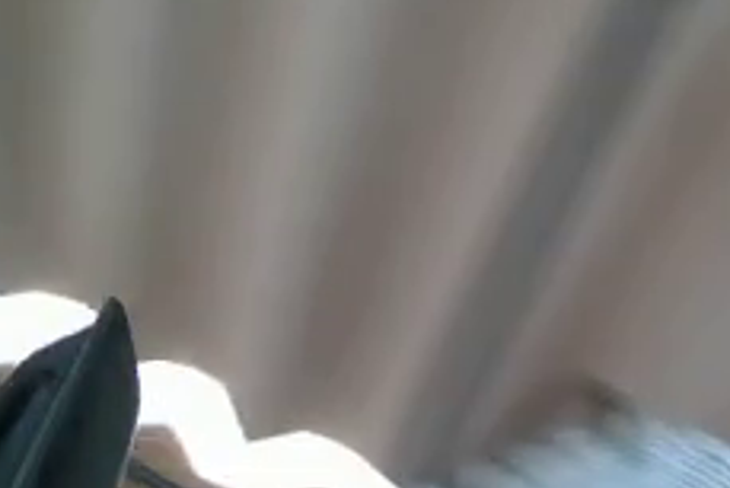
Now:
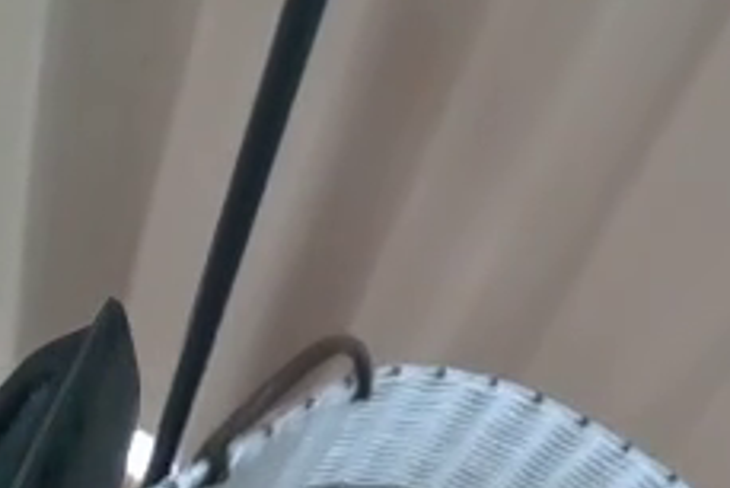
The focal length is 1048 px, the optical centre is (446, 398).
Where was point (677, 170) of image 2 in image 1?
out of view
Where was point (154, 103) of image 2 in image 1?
[441, 128]
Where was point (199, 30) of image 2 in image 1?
[496, 57]
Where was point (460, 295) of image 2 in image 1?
[723, 349]
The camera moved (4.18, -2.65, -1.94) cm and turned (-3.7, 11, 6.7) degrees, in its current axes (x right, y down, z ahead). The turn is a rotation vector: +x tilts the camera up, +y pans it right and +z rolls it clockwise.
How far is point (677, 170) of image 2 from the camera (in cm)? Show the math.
Same point in image 1: out of view, so can't triangulate
Depth by eye: about 85.8 cm
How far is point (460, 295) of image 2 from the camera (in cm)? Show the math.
Same point in image 1: (723, 349)
Lens distortion: small
With the camera's turn undone = (723, 349) rotated by (3.7, -11, -6.7) degrees = (506, 264)
Disparity in x = 506 - 460 = 46 px
Pixels from centre = 506 - 446 = 60 px
Depth = (focal length * move right - pixels from centre * move ahead) / disparity = (1048 * 4.18 - 60 * (-1.94)) / 46 = (4380.64 - (-116.4)) / 46 = 4497.04 / 46 = 97.8 cm
